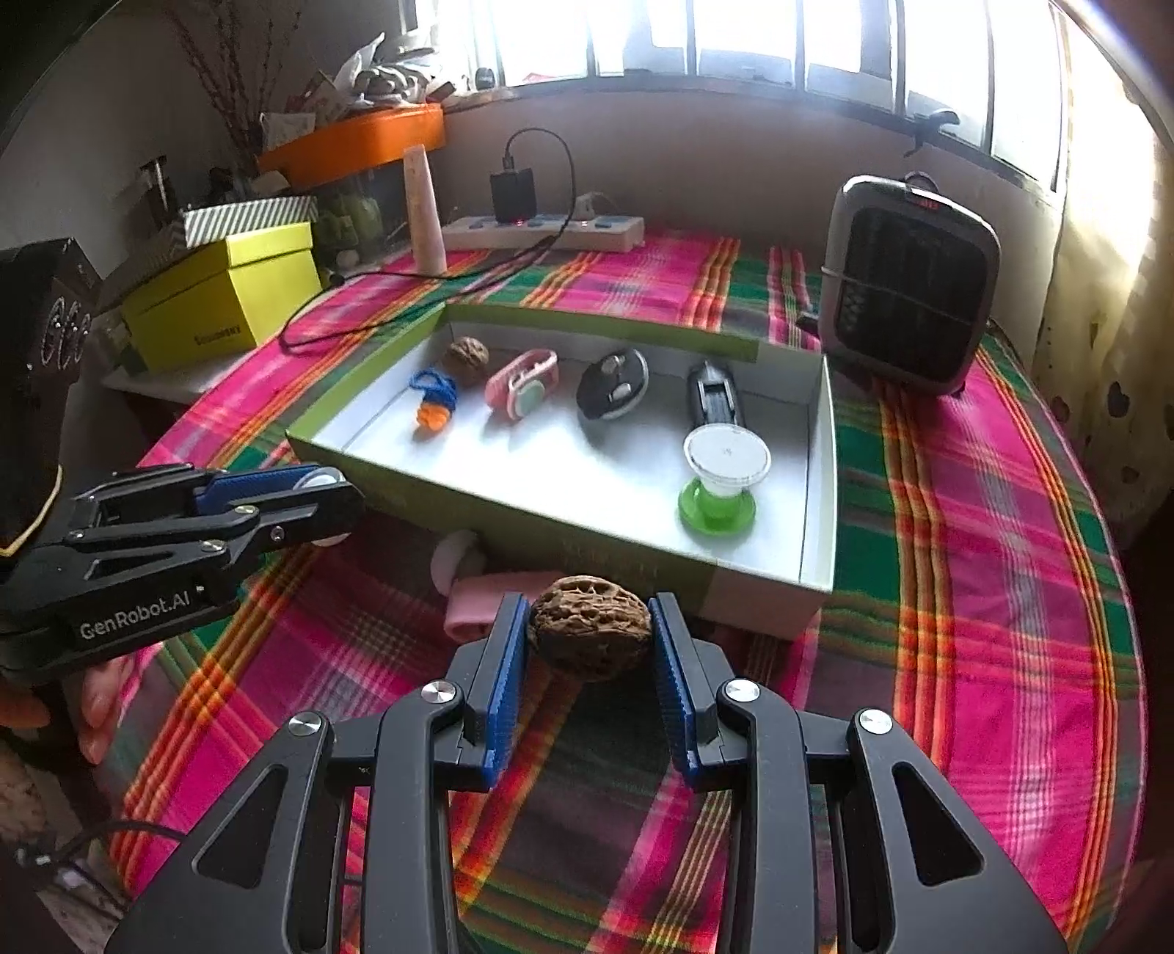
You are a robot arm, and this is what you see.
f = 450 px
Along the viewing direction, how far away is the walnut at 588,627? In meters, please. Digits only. 0.102
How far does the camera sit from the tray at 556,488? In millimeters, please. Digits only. 202
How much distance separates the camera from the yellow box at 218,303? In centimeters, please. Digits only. 32.8
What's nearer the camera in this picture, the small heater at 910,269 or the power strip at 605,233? small heater
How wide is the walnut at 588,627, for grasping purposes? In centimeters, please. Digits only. 3.0
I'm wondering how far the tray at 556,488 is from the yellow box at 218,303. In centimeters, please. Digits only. 44.1
